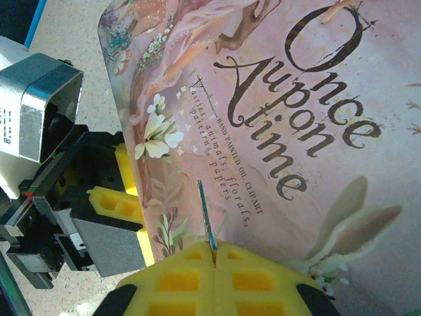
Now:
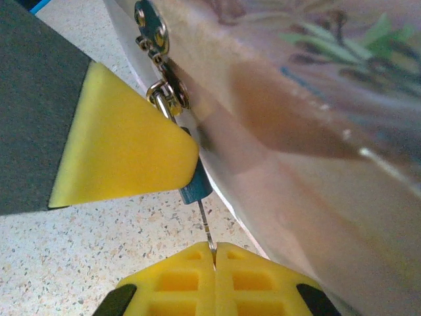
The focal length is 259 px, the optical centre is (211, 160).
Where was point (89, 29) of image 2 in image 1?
[75, 55]
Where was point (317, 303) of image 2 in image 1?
on the gripper
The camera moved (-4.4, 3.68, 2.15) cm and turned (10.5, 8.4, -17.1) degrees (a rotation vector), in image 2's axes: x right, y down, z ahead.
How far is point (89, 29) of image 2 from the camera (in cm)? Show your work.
Match in image 1: (75, 55)
Lens distortion: small
With the camera's turn undone = (75, 55) rotated by (-10.5, -8.4, 17.1) degrees = (67, 60)
Shift in y = 60 - 29 = 31 px
Pixels from centre = 60 - 160 = -100 px
Depth = (focal length × move down - pixels from centre × move ahead) / shift = (259 × 3.68 - (-100) × 2.15) / 31 = (953.12 - (-215)) / 31 = 1168.12 / 31 = 37.7 cm
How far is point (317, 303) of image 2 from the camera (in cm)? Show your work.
Match in image 1: it moves with the camera, so can't triangulate
Estimated depth ≈ 5.7 cm
